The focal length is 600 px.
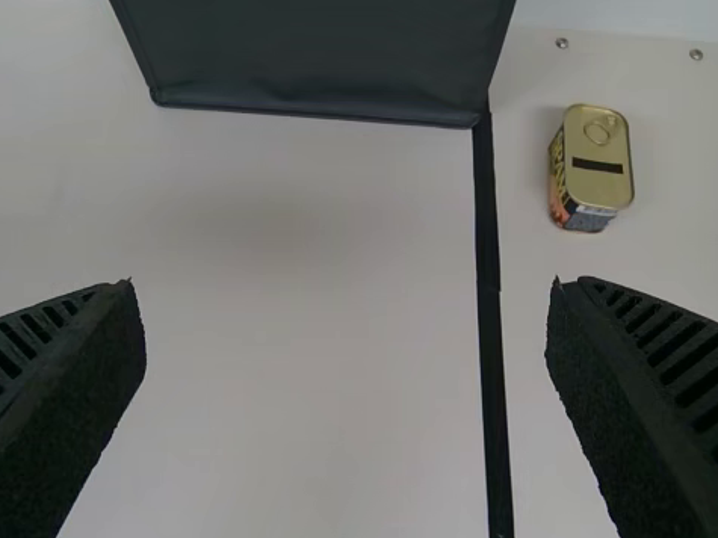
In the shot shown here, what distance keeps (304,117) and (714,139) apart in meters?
0.386

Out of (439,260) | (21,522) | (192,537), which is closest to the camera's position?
(21,522)

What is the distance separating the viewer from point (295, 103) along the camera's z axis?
529 mm

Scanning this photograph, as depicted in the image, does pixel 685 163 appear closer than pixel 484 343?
No

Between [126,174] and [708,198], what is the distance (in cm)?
50.9

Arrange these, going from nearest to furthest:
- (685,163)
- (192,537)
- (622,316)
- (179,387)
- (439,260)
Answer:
(622,316) → (192,537) → (179,387) → (439,260) → (685,163)

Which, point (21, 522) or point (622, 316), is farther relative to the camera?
point (622, 316)

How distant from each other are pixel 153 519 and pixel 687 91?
23.44 inches

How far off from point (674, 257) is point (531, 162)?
0.146 meters

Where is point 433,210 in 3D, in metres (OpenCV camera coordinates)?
(0.063, -0.049, 0.499)

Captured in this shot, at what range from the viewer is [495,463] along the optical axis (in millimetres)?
416

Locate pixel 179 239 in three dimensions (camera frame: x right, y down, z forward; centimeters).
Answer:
(-14.3, -2.4, 48.1)

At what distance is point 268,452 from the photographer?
415 mm

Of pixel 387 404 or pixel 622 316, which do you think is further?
pixel 387 404

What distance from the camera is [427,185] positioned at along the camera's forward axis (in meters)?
0.510

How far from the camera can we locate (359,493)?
40.5 centimetres

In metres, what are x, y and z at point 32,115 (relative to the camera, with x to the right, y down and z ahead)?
(-0.286, -0.134, 0.528)

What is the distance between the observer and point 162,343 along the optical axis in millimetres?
445

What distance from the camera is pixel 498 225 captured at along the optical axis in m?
0.495

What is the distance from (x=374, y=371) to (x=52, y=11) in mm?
468

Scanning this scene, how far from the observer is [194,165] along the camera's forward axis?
1.675ft

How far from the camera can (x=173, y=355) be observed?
0.442 meters

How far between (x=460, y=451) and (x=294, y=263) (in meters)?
0.190
